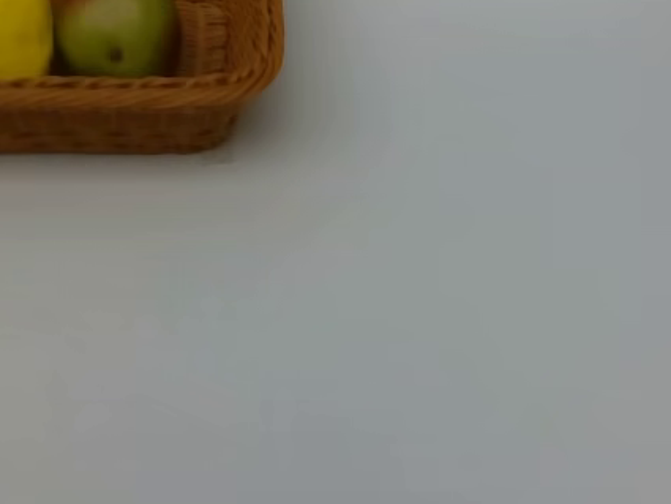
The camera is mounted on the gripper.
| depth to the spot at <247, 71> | 516 mm |
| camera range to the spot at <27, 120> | 521 mm |
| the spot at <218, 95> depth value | 505 mm |
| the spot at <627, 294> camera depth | 493 mm |
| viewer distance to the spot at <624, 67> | 626 mm |
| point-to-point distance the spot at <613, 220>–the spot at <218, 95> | 227 mm |
